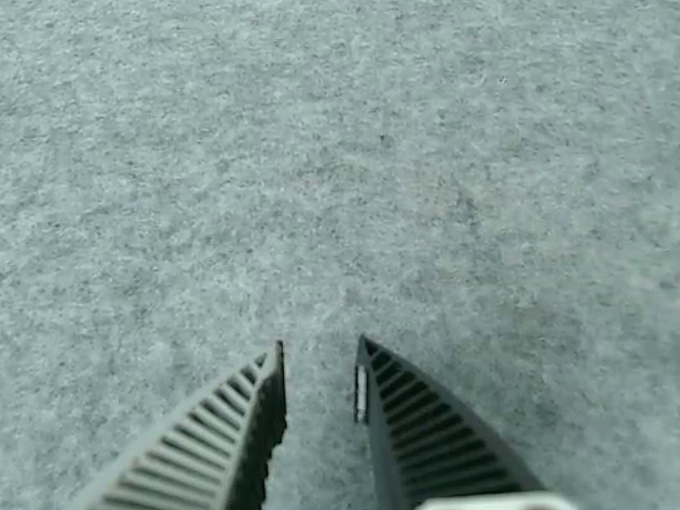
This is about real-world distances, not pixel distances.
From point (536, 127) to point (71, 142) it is 0.209 m.
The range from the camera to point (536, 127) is 0.264 m.
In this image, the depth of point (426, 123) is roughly 0.259 m.
